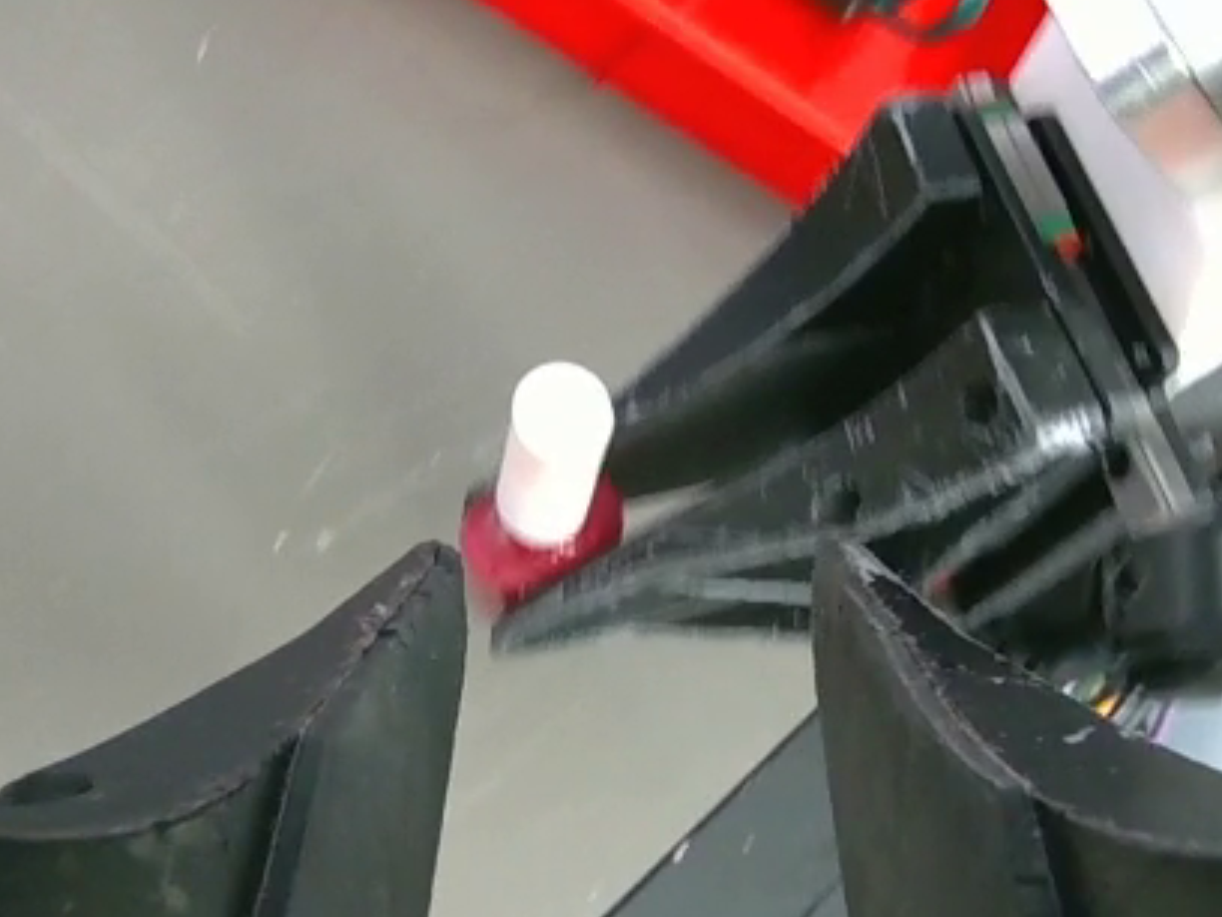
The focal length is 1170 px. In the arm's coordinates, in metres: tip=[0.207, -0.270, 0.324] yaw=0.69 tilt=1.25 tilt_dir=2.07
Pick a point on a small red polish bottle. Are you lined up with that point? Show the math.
Small red polish bottle: at (546, 516)
Going straight down, the gripper lands at: (213, 719)
Error right in the image ≈ 0.010 m
Error up in the image ≈ 0.018 m
Image right, in the arm's axes = (cos(yaw), sin(yaw)) = (cos(0.69), sin(0.69)) = (0.771, 0.637)
Image up, in the arm's axes = (-sin(yaw), cos(yaw)) = (-0.637, 0.771)
Move = error right · image right + error up · image up = 0.010 · (0.771, 0.637) + 0.018 · (-0.637, 0.771) = (-0.004, 0.020) m
New position = tip + move = (0.207, -0.270) + (-0.004, 0.020) = (0.203, -0.250) m
Length of the move = √((-0.004)² + 0.020²) = 0.02040 m
Lined up (within 0.02 m)? 0.02040 ≥ 0.02, so no
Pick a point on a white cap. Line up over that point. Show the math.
White cap: at (561, 406)
Going straight down, the gripper lands at: (213, 719)
Error right in the image ≈ -0.001 m
Error up in the image ≈ 0.027 m
Image right, in the arm's axes = (cos(yaw), sin(yaw)) = (cos(0.69), sin(0.69)) = (0.771, 0.637)
Image up, in the arm's axes = (-sin(yaw), cos(yaw)) = (-0.637, 0.771)
Move = error right · image right + error up · image up = -0.001 · (0.771, 0.637) + 0.027 · (-0.637, 0.771) = (-0.018, 0.020) m
New position = tip + move = (0.207, -0.270) + (-0.018, 0.020) = (0.189, -0.250) m
Length of the move = √((-0.018)² + 0.020²) = 0.027 m
Lined up to begin with (within 0.02 m)? 0.027 ≥ 0.02, so no
